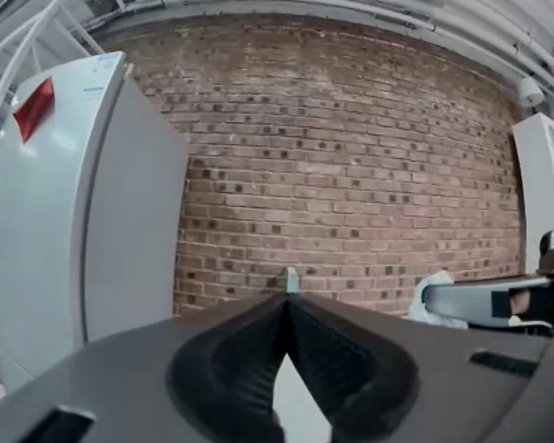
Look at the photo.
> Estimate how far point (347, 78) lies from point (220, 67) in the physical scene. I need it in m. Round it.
0.70
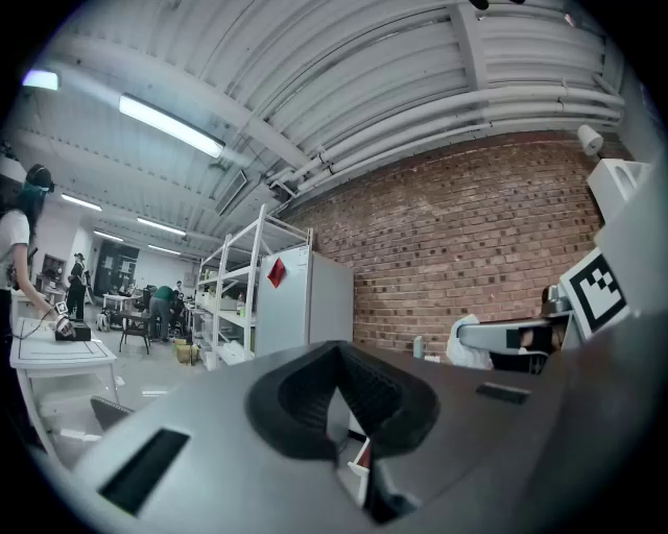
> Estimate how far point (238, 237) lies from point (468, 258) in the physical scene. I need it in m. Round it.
1.93
